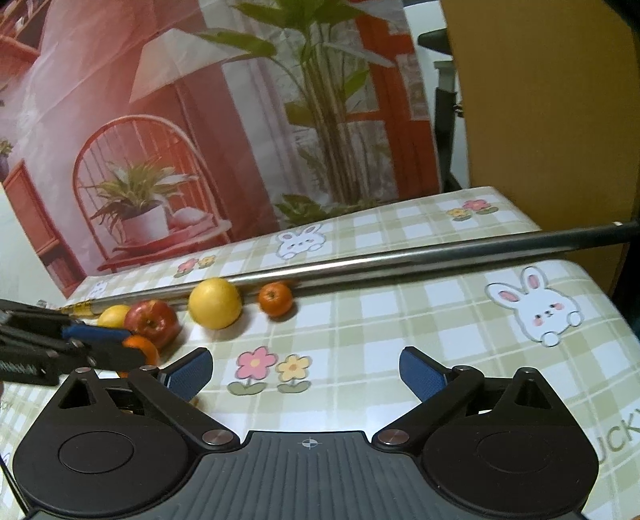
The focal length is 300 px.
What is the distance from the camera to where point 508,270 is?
0.265 m

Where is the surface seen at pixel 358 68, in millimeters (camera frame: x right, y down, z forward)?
(97, -420, 485)

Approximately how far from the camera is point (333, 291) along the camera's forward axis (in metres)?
0.320

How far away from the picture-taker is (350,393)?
0.716 feet

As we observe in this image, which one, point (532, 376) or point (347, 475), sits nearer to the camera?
point (347, 475)

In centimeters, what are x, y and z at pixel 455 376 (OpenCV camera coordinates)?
(4.8, 3.2, 8.6)

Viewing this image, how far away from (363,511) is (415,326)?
0.755 feet

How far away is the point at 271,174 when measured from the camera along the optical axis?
0.627 m

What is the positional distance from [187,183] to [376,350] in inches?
23.11

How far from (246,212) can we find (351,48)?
0.437 m

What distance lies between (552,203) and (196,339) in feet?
1.752

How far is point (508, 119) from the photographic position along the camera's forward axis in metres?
0.324

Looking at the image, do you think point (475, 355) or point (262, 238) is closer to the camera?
point (475, 355)

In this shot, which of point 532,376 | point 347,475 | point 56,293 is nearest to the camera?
point 347,475

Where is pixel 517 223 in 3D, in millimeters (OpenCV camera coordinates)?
(275, -74, 325)

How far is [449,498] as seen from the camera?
0.038m

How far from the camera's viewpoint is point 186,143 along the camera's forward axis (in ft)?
1.881

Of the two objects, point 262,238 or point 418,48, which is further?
point 418,48

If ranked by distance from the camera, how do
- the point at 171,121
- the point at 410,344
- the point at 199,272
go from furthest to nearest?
the point at 171,121 → the point at 199,272 → the point at 410,344

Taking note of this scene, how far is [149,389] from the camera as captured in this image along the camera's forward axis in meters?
0.073

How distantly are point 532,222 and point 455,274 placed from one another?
0.593ft

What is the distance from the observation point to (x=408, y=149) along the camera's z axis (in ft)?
1.899

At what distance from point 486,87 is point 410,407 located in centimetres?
44.8
